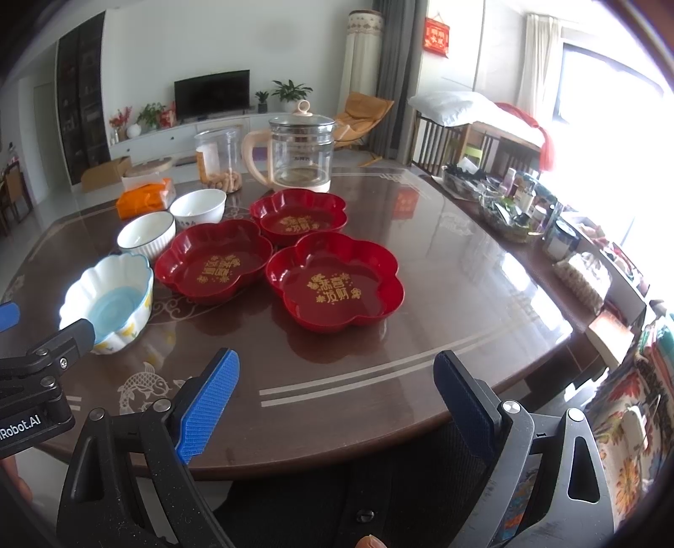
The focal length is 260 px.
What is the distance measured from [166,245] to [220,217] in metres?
0.126

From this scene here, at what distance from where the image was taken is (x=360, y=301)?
34.6 centimetres

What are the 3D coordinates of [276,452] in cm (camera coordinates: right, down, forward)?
(-5.4, 16.4, 20.3)

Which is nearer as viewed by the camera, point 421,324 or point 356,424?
point 356,424

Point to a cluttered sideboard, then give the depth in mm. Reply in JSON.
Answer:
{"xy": [548, 228], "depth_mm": 672}

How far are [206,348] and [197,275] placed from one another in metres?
0.131

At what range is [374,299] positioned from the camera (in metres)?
0.349

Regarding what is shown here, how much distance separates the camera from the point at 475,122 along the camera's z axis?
1518mm

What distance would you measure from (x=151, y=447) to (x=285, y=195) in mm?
507

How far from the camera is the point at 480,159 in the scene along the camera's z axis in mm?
1874

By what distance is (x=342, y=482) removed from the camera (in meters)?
0.206

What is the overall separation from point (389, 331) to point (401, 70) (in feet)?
8.649

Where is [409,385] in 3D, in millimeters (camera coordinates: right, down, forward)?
(86, 119, 267)

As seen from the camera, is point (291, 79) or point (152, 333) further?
point (291, 79)

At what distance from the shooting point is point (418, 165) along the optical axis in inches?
90.30

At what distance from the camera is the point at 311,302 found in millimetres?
338

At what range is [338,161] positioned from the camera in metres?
2.273

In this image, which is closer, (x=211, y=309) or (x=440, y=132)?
(x=211, y=309)
